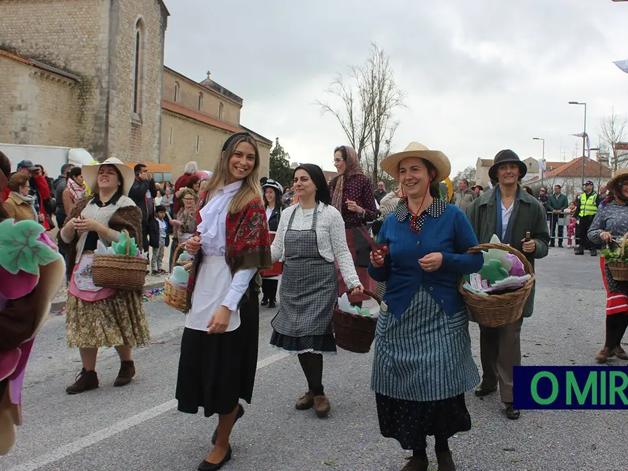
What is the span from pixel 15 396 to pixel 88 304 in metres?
2.41

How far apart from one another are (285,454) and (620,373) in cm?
205

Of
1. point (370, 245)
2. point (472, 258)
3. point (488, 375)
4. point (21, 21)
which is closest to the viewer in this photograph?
point (472, 258)

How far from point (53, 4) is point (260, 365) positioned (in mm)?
29826

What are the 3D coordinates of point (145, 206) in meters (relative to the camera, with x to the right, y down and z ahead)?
(-2.85, -0.49, 10.02)

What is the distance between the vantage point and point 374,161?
3725 cm

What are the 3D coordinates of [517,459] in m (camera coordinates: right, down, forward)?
(1.28, 1.41, 3.64)

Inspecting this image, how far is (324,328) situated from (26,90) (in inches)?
1061

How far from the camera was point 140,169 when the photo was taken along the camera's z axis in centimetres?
1130

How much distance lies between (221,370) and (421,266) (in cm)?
136

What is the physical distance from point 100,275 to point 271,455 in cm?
207

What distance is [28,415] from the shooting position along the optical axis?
4.48 metres

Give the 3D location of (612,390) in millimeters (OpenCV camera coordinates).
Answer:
(1639, 851, 3155)

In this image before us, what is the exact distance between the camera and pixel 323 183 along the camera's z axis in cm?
476

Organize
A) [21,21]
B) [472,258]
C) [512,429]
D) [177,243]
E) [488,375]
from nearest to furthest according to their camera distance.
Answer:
[472,258] → [512,429] → [488,375] → [177,243] → [21,21]

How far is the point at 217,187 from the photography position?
375 centimetres

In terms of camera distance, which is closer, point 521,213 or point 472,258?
point 472,258

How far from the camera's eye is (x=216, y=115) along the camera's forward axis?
54926 millimetres

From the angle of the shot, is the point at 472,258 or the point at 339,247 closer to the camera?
the point at 472,258

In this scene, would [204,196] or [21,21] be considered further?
[21,21]

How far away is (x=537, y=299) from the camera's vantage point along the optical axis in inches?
372

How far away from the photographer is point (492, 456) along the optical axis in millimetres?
3681

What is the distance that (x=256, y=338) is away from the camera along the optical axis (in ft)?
12.4
